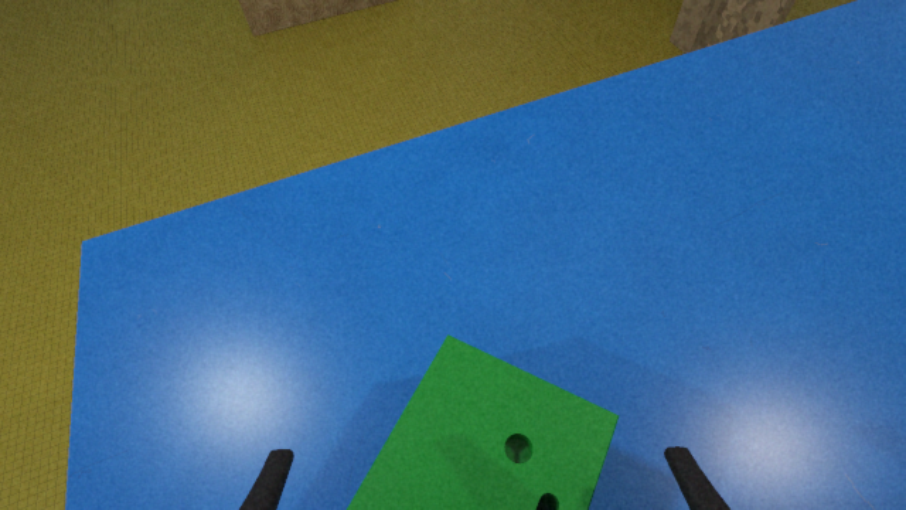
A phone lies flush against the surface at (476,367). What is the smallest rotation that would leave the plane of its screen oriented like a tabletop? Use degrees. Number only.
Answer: 0
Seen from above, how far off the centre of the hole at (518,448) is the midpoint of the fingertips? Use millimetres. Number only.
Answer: 15
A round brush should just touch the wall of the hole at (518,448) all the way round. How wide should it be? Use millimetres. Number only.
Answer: 10
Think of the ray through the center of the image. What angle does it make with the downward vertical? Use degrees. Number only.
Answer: 35
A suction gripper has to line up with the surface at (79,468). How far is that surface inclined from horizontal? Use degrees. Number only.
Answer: 0
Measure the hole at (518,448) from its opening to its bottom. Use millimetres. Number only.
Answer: 7
